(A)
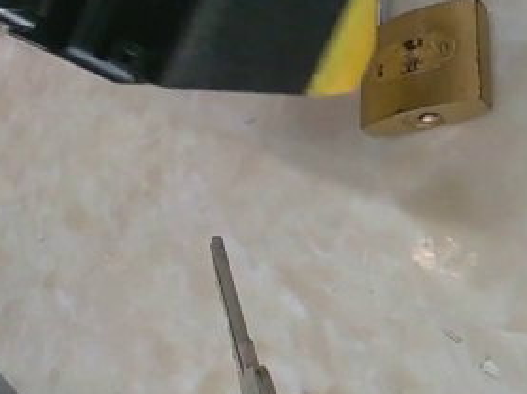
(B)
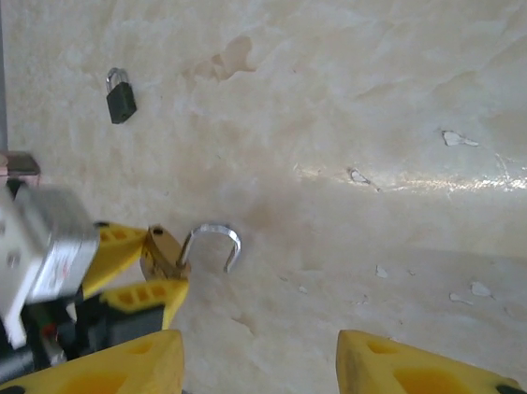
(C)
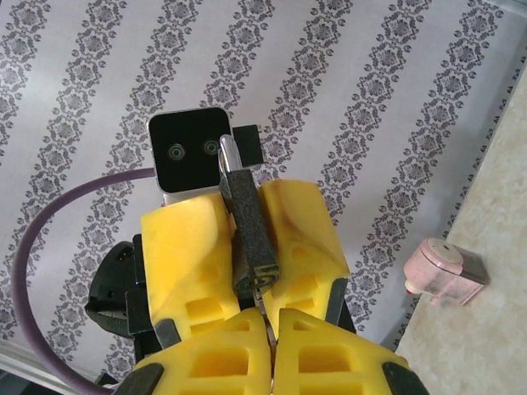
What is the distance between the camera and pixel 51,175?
671 millimetres
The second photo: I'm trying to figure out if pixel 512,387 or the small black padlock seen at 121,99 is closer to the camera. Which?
pixel 512,387
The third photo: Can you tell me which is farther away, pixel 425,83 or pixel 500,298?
pixel 425,83
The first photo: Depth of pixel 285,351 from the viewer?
284 millimetres
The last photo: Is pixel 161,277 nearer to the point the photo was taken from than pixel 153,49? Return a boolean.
true
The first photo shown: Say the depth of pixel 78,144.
423 millimetres
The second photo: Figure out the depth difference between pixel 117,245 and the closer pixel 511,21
96 millimetres
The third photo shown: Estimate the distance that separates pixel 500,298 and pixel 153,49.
696 millimetres
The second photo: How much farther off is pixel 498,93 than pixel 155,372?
96 millimetres
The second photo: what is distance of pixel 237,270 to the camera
272 millimetres
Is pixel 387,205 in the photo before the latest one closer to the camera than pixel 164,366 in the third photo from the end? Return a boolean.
true
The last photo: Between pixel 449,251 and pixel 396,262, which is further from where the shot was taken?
pixel 396,262
